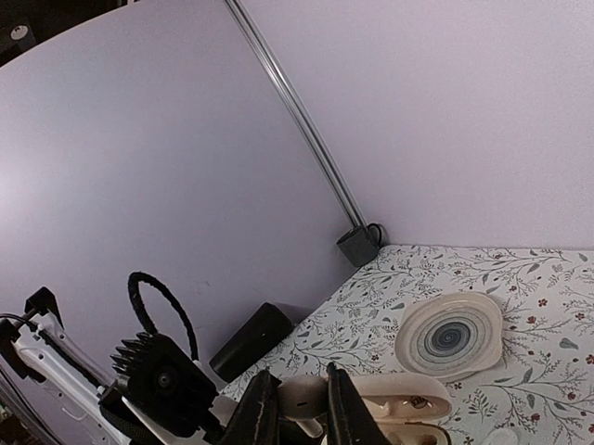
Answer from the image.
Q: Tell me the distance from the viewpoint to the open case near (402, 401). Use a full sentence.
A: The open case near (402, 401) sits 3.9 in from the camera.
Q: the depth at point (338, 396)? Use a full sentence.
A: Point (338, 396) lies at roughly 2.9 in from the camera.
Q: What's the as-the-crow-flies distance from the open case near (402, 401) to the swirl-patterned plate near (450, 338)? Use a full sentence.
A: The distance of the open case near (402, 401) from the swirl-patterned plate near (450, 338) is about 16.5 in.
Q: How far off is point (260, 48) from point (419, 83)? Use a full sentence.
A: In the real scene, point (419, 83) and point (260, 48) are separated by 18.3 in, point to point.
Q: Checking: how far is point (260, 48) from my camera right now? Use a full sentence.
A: The z-distance from the camera to point (260, 48) is 30.5 in.
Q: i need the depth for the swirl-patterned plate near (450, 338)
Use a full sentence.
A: From the viewpoint of this photo, the swirl-patterned plate near (450, 338) is 17.4 in away.
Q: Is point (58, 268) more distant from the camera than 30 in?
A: No.
